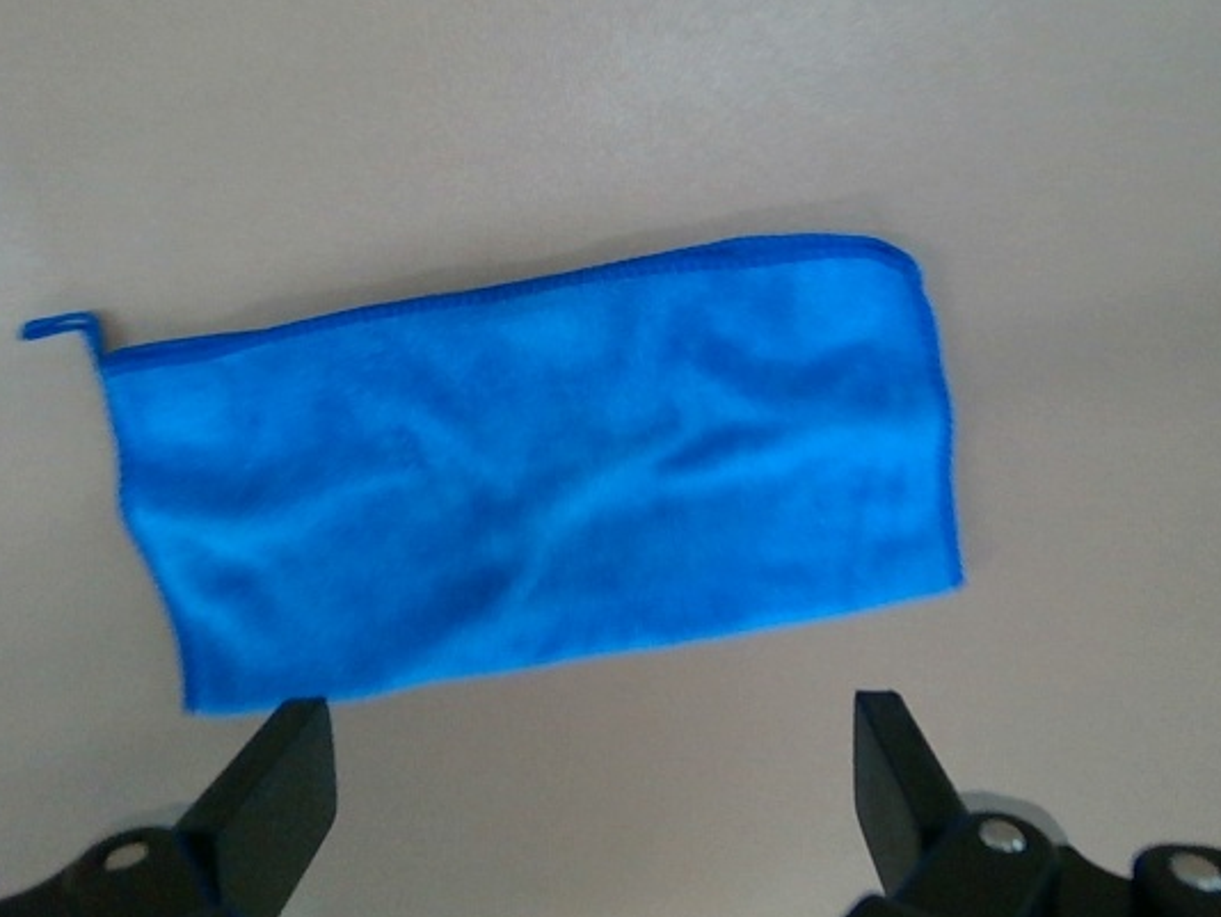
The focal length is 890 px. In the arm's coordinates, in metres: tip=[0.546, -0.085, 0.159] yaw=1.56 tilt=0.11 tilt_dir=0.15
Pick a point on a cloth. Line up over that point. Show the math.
Cloth: at (675, 447)
Where the gripper would land: (610, 453)
Gap right in the image ≈ 0.024 m
Gap up in the image ≈ 0.002 m
Image right, in the arm's axes = (cos(yaw), sin(yaw)) = (cos(1.56), sin(1.56)) = (0.011, 1.000)
Image up, in the arm's axes = (-sin(yaw), cos(yaw)) = (-1.000, 0.011)
Move = gap right · image right + gap up · image up = 0.024 · (0.011, 1.000) + 0.002 · (-1.000, 0.011) = (-0.002, 0.024) m
Goal = tip + move = (0.546, -0.085) + (-0.002, 0.024) = (0.544, -0.061) m
Length of the move = √((-0.002)² + 0.024²) = 0.024 m
Lined up before the move (within 0.02 m)? 0.024 ≥ 0.02, so no
